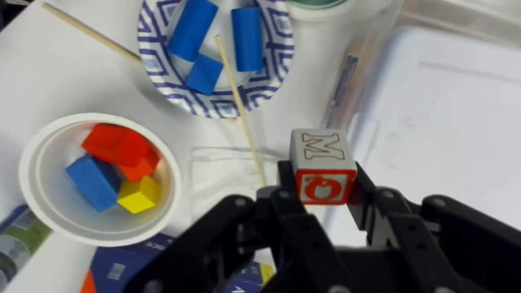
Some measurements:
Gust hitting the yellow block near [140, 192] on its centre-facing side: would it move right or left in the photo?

left

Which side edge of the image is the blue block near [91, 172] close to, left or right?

left

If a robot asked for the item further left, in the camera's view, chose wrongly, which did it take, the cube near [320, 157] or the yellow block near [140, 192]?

the cube

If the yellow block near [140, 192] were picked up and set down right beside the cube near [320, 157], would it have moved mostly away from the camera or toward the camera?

toward the camera

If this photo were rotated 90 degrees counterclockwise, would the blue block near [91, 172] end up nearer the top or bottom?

bottom

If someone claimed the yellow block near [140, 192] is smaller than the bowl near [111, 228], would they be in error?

no

